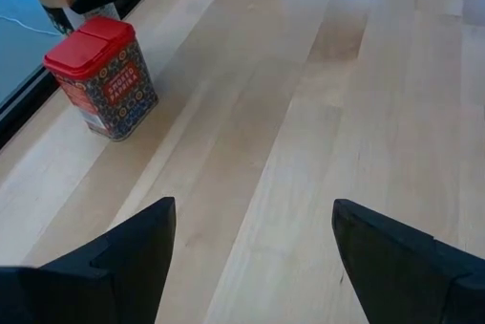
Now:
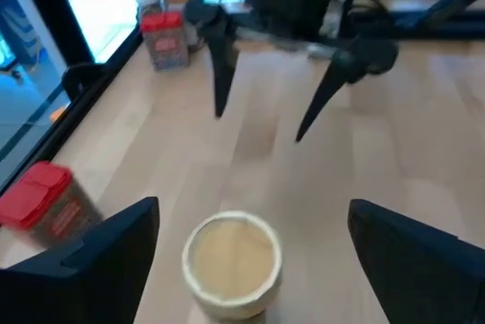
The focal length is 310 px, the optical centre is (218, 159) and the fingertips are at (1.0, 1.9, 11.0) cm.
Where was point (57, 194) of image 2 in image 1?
[116, 49]
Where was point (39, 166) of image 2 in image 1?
[99, 20]
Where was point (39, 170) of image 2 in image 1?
[98, 23]
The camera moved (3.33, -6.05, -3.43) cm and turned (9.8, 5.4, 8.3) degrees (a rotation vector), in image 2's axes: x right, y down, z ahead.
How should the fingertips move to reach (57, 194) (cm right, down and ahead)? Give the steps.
In image 1: (116, 49)
Lens distortion: small
Without the rotation = (116, 49) rotated by (-9.8, -5.4, -8.3) degrees = (76, 120)
Parallax in y = 120 − 194 = -74 px
Pixels from centre = 120 − 159 = -39 px
Depth = (focal length × move down − pixels from centre × move ahead) / parallax = (310 × (-6.05) − (-39) × (-3.43)) / (-74) = (-1875.5 − 133.77) / (-74) = -2009.27 / (-74) = 27.2 cm
Right of the camera = (x − centre x) × depth / focal length = (57 − 218) × 27.2 / 310 = -14.1 cm
Down from the camera = (y − centre y) × depth / focal length = (194 − 159) × 27.2 / 310 = 3.1 cm
From the fingertips = (right, down, depth) − fingertips = (-14.1, 3.1, 27.2) − (1.0, 1.9, 11.0) = (-15.1, 1.2, 16.2) cm
Would the fingertips close on that exact spot? no
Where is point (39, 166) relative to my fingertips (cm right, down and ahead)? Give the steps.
In image 1: (99, 20)
Lens distortion: small
Without the rotation = (99, 20) rotated by (-9.8, -5.4, -8.3) degrees = (57, 95)
Parallax in y = 95 − 166 = -71 px
Pixels from centre = 95 − 159 = -64 px
Depth = (focal length × move down − pixels from centre × move ahead) / parallax = (310 × (-6.05) − (-64) × (-3.43)) / (-71) = (-1875.5 − 219.52) / (-71) = -2095.02 / (-71) = 29.5 cm
Right of the camera = (x − centre x) × depth / focal length = (39 − 218) × 29.5 / 310 = -17.0 cm
Down from the camera = (y − centre y) × depth / focal length = (166 − 159) × 29.5 / 310 = 0.7 cm
From the fingertips = (right, down, depth) − fingertips = (-17.0, 0.7, 29.5) − (1.0, 1.9, 11.0) = (-18.0, -1.2, 18.5) cm
Would the fingertips close on that exact spot? no
